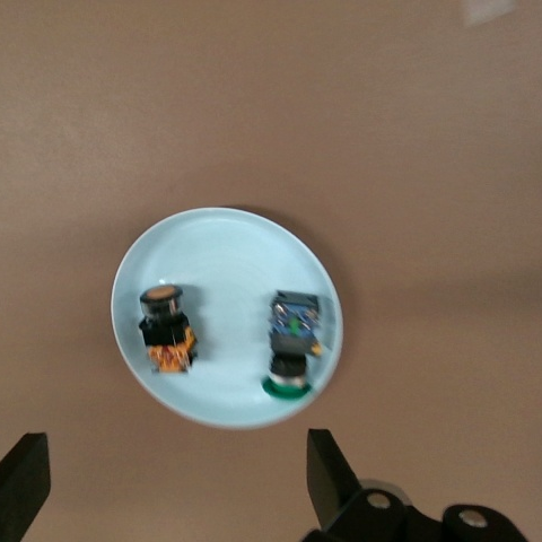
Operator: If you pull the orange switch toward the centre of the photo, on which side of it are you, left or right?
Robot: Right.
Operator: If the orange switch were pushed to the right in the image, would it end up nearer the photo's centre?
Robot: Yes.
